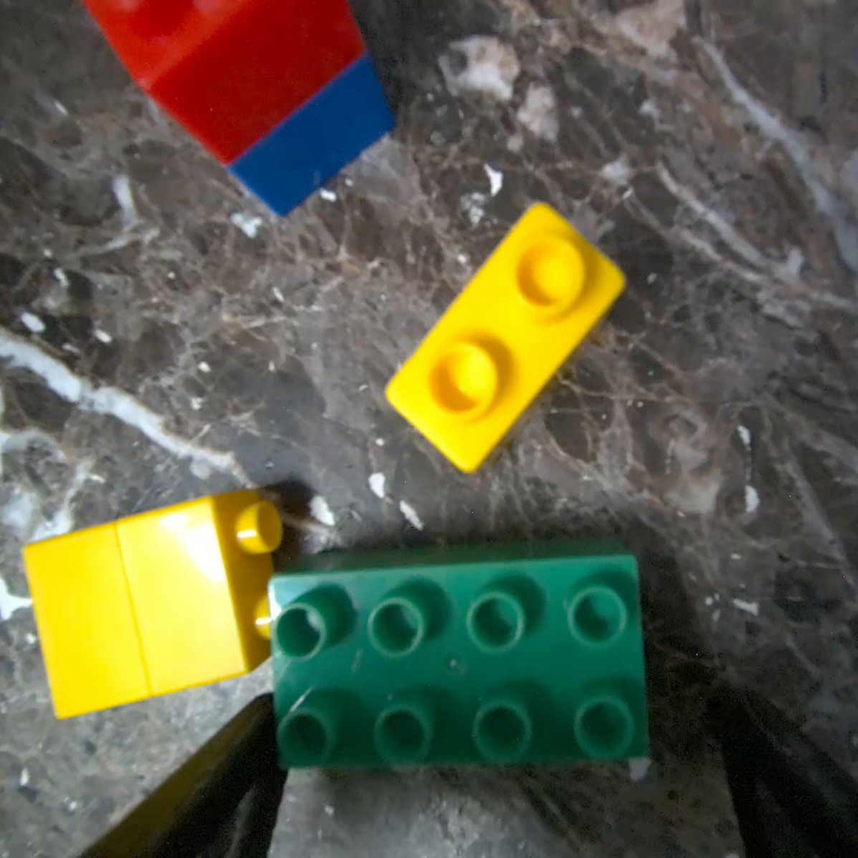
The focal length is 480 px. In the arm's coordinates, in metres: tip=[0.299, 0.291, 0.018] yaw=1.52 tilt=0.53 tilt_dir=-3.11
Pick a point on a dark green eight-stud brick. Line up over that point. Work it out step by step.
Dark green eight-stud brick: pixel (461, 653)
Where the gripper would land: (499, 715)
Offset right in the picture ≈ -0.006 m
Offset up in the picture ≈ 0.016 m
Picture right, in the arm's axes = (cos(yaw), sin(yaw)) = (cos(1.52), sin(1.52)) = (0.051, 0.999)
Picture up, in the arm's axes = (-sin(yaw), cos(yaw)) = (-0.999, 0.051)
Move = offset right × picture right + offset up × picture up = -0.006 × (0.051, 0.999) + 0.016 × (-0.999, 0.051) = (-0.016, -0.005) m
New position = tip + move = (0.299, 0.291) + (-0.016, -0.005) = (0.283, 0.286) m
Length of the move = √((-0.016)² + (-0.005)²) = 0.017 m
Lined up already (within 0.02 m)? 0.017 < 0.02, so yes
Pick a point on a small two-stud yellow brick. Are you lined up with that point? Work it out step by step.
Small two-stud yellow brick: pixel (504, 339)
Where the gripper would land: (499, 715)
Offset right in the picture ≈ 0.002 m
Offset up in the picture ≈ 0.060 m
Picture right, in the arm's axes = (cos(yaw), sin(yaw)) = (cos(1.52), sin(1.52)) = (0.051, 0.999)
Picture up, in the arm's axes = (-sin(yaw), cos(yaw)) = (-0.999, 0.051)
Move = offset right × picture right + offset up × picture up = 0.002 × (0.051, 0.999) + 0.060 × (-0.999, 0.051) = (-0.060, 0.005) m
New position = tip + move = (0.299, 0.291) + (-0.060, 0.005) = (0.239, 0.296) m
Length of the move = √((-0.060)² + 0.005²) = 0.060 m
Lined up (within 0.02 m)? 0.060 ≥ 0.02, so no
